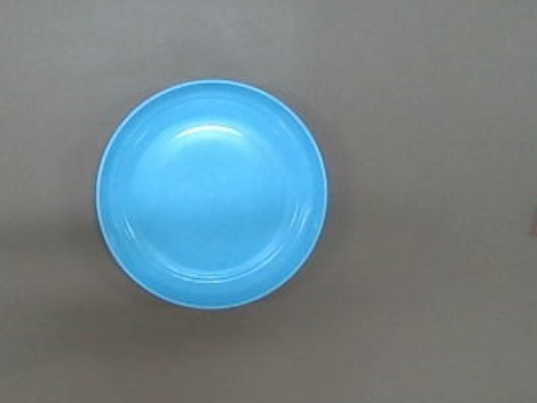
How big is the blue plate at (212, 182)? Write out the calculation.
True size: about 19.7 cm
Opposite edges: (96, 194), (326, 194)
Size in pixels = 326 - 96 = 230 px
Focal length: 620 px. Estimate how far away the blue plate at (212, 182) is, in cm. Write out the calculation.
Distance from the camera = focal length * true size / size in pixels = 620 * 19.7 / 230 = 53.1 cm
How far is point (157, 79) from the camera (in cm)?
53.7
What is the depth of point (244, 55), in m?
0.537
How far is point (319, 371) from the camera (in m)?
0.579
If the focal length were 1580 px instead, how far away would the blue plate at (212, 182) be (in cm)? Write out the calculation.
Distance from the camera = focal length * true size / size in pixels = 1580 * 19.7 / 230 = 135.3 cm
